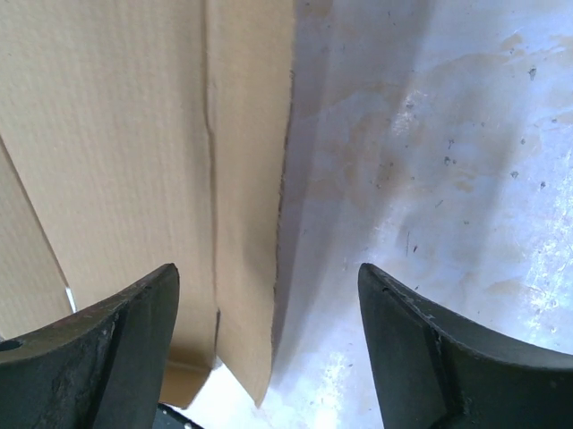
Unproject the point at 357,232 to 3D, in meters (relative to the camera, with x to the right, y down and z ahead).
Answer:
(0.034, 0.009, 0.185)

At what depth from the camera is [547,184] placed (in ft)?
0.480

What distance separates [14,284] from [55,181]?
0.079 m

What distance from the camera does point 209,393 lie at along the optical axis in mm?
261

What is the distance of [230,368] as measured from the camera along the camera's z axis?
0.241m

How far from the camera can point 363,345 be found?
7.81 inches

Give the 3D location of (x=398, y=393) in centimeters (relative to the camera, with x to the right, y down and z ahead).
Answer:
(3.0, 4.7, 10.2)

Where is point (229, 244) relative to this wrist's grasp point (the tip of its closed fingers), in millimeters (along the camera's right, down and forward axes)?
(-23, -6, 54)

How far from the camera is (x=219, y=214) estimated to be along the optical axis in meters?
0.201

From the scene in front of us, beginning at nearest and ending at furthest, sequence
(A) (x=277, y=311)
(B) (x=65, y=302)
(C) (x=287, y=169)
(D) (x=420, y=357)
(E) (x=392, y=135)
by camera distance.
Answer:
(D) (x=420, y=357), (E) (x=392, y=135), (C) (x=287, y=169), (A) (x=277, y=311), (B) (x=65, y=302)

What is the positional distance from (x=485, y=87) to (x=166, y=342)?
5.85 inches

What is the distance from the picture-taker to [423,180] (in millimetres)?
165

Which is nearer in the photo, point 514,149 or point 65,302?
point 514,149

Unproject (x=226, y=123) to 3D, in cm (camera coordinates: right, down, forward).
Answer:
(-2.8, -4.2, 18.1)

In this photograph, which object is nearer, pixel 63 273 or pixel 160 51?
pixel 160 51

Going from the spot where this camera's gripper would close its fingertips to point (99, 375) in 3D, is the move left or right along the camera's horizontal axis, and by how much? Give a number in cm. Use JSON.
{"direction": "left", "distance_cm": 3.2}

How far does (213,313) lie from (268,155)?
0.341ft

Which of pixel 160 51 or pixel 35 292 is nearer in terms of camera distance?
pixel 160 51

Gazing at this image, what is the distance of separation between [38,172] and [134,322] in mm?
144

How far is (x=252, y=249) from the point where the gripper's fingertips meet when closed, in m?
0.050

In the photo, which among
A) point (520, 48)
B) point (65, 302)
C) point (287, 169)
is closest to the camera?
point (520, 48)

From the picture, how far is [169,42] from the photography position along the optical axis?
0.166 meters

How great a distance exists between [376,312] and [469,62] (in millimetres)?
101

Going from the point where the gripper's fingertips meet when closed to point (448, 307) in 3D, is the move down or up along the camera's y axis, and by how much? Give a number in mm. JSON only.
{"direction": "down", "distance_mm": 20}

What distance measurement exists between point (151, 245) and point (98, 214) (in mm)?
33

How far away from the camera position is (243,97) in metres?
0.174

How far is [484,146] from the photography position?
5.99 inches
